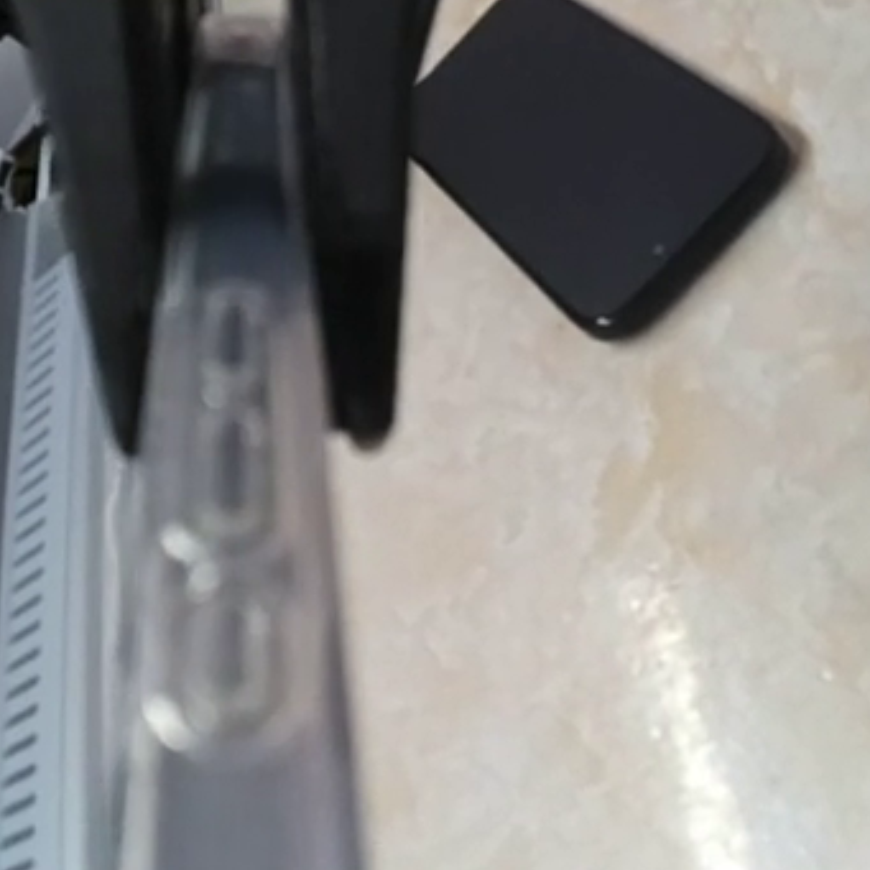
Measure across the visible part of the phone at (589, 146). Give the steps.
Real size: about 7.1 cm
Endpoints: (499, 244), (671, 60)
Size in the image = sqrt((671 - 499)^2 + (244 - 60)^2) = 252 px
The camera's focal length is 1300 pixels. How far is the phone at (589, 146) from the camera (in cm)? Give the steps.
Depth = focal length * real size / size in the image = 1300 * 7.1 / 252 = 36.6 cm
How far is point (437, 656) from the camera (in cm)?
31.5
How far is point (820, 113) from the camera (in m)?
0.312
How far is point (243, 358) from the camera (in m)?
0.078
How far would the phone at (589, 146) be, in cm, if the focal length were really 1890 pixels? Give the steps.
Depth = focal length * real size / size in the image = 1890 * 7.1 / 252 = 53.2 cm
